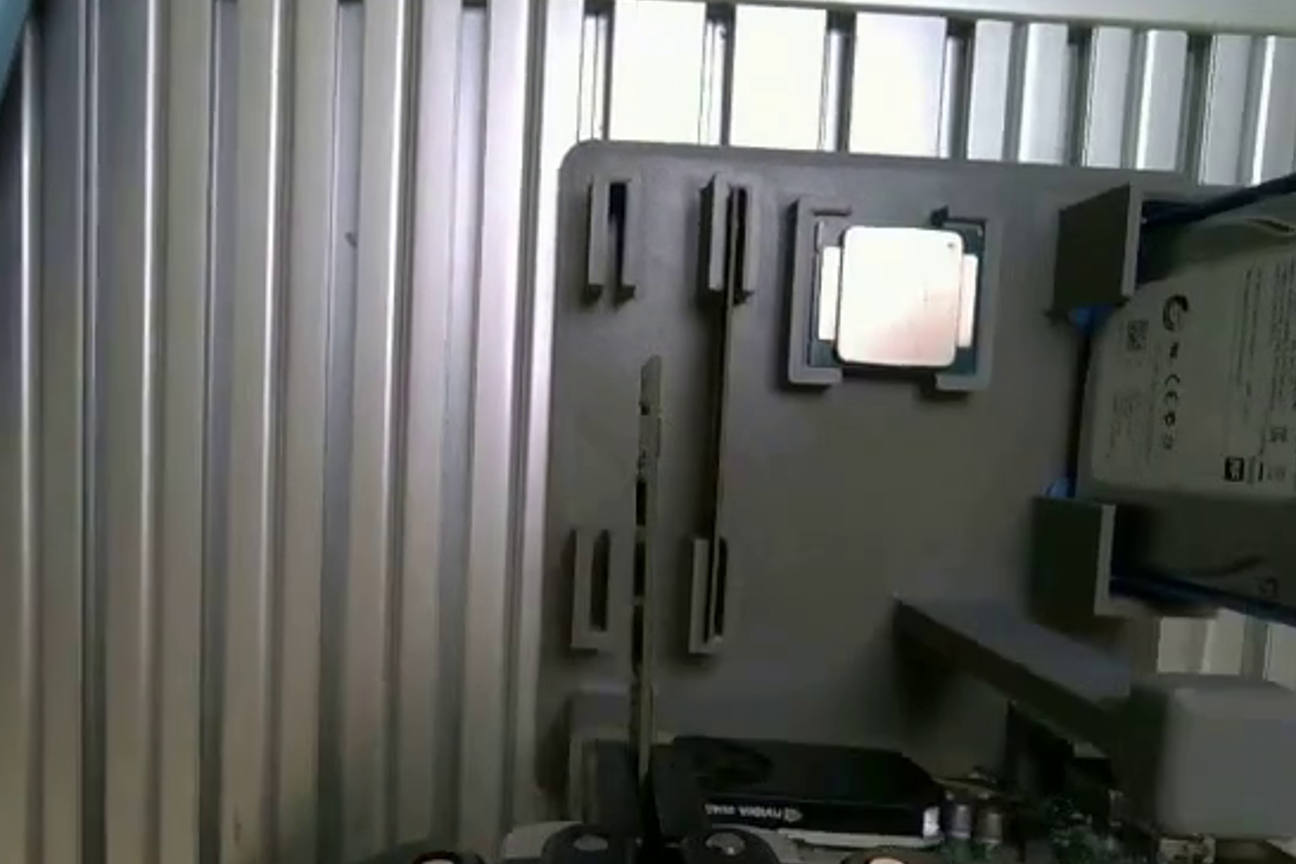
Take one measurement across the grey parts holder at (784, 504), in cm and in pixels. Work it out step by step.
Actual size ≈ 17.0 cm
Edge pixels: (551, 437), (1065, 474)
Apparent size = sqrt((1065 - 551)^2 + (474 - 437)^2) = 515 px
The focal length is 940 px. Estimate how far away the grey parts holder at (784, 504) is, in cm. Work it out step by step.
Depth = focal length * actual size / apparent size = 940 * 17.0 / 515 = 31.0 cm
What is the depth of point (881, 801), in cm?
23.9
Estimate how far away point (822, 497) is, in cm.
30.4
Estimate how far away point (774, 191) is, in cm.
29.8
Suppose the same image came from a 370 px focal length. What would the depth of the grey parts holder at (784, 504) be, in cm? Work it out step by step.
Depth = focal length * actual size / apparent size = 370 * 17.0 / 515 = 12.2 cm
